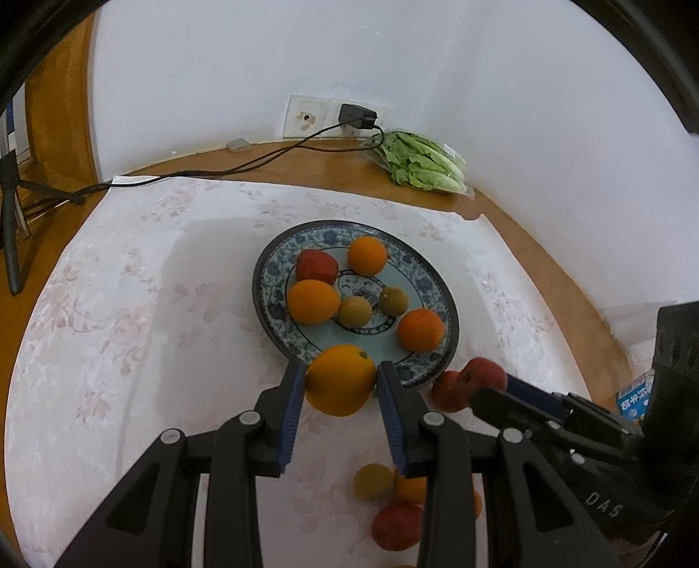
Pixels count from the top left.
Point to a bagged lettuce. 420,163
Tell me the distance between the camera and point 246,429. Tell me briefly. Estimated at 7.2 centimetres.
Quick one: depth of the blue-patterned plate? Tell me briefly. Around 20.7 centimetres.
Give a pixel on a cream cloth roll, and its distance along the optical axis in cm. I don't see the cream cloth roll anywhere in the frame.
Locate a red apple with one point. 317,266
